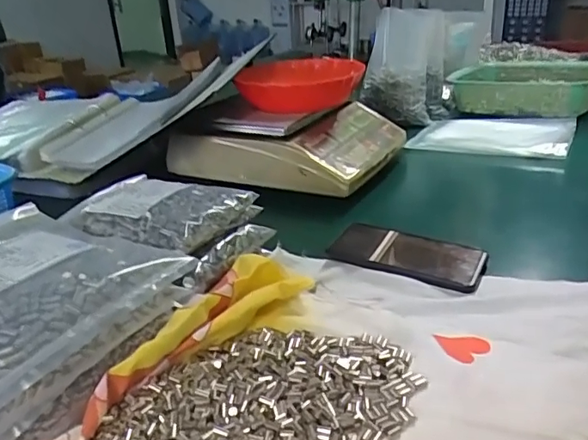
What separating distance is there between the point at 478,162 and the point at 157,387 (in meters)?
0.657

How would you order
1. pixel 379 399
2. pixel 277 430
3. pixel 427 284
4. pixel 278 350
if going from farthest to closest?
pixel 427 284 → pixel 278 350 → pixel 379 399 → pixel 277 430

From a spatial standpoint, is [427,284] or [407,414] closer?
[407,414]

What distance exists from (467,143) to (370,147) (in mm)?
214

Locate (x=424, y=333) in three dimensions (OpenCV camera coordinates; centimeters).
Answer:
(11.5, 10.1, 46.4)

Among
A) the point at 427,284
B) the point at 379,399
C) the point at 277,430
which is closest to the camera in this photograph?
the point at 277,430

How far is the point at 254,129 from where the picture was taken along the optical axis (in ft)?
2.551

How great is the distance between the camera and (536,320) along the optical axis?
469 mm

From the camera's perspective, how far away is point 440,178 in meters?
0.843

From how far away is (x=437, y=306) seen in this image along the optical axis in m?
0.502

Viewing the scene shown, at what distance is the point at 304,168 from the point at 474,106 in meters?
0.552

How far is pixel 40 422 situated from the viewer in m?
0.359

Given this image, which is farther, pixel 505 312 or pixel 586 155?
pixel 586 155

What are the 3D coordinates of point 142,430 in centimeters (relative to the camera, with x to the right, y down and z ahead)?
(-10.7, 14.9, 37.1)

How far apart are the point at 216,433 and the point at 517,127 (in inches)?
31.82

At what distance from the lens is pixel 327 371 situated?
41.8 cm

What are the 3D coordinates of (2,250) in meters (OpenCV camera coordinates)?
(-0.234, 0.025, 0.421)

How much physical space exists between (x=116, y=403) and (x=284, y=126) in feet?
1.512

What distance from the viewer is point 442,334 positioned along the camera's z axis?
462 mm

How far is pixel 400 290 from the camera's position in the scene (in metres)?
0.533

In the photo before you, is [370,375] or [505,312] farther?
[505,312]

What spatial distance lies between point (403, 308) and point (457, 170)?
420 millimetres

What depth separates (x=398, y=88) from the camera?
1.043 meters
